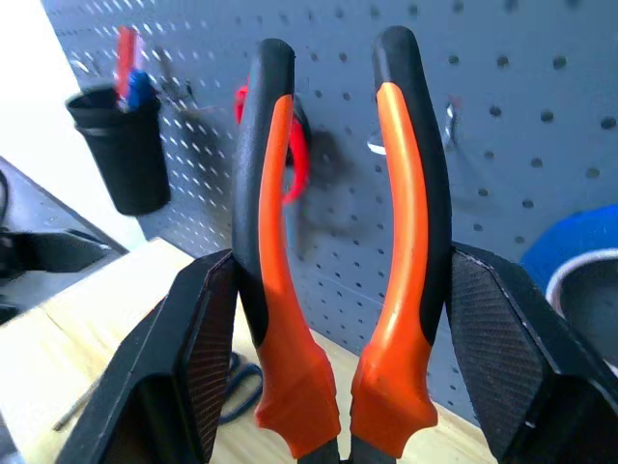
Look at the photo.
**How far would I have to move to get from the orange-and-black pliers near column 398, row 261 to point column 297, row 366 in a straight line in centimeters?**
3.4

**Taking depth into account, what's the distance between point column 421, row 244 and point column 277, row 383 in centimeters?**
4.6

**Say how much deeper point column 161, row 204 sits than point column 297, row 366. In centimeters, please.**
33.4

**How far from the camera would you say the orange-and-black pliers near column 398, row 261 is in centimeters?**
9.1

**what depth is point column 282, row 80 at
In centimeters, please.**
10.0

**Estimate how far from the lens point column 434, row 124 is. In centimeters, please.**
9.6

